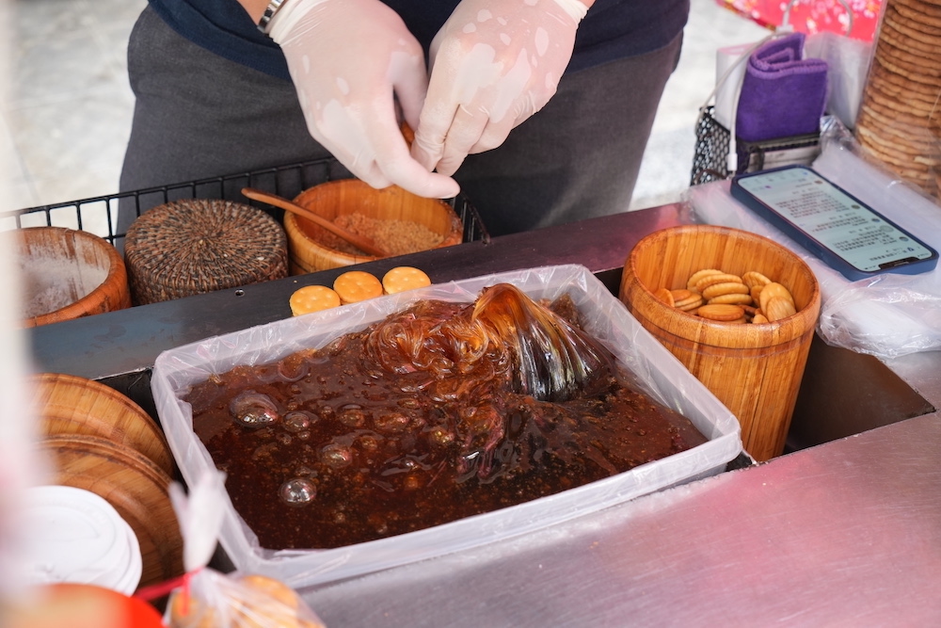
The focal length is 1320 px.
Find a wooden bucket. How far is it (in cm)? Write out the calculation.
Position in the image: (728, 346)
Endpoints: (666, 229), (789, 426)
Size in the image = sqrt((789 - 666)^2 + (426 - 229)^2) = 232 px
Real size: about 17.3 cm
Distance = focal length * real size / size in the image = 1320 * 17.3 / 232 = 98.4 cm
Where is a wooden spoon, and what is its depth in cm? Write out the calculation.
Position in the image: (317, 219)
Endpoints: (244, 187), (389, 255)
Size in the image = sqrt((389 - 244)^2 + (255 - 187)^2) = 160 px
Real size: about 13.9 cm
Distance = focal length * real size / size in the image = 1320 * 13.9 / 160 = 114.7 cm
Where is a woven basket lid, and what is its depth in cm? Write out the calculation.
Position in the image: (201, 249)
Endpoints: (124, 259), (286, 238)
Size in the image = sqrt((286 - 124)^2 + (259 - 238)^2) = 163 px
Real size: about 13.4 cm
Distance = focal length * real size / size in the image = 1320 * 13.4 / 163 = 108.5 cm
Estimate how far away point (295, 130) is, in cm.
130.0
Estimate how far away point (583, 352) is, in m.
0.94
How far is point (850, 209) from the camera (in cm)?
110.6
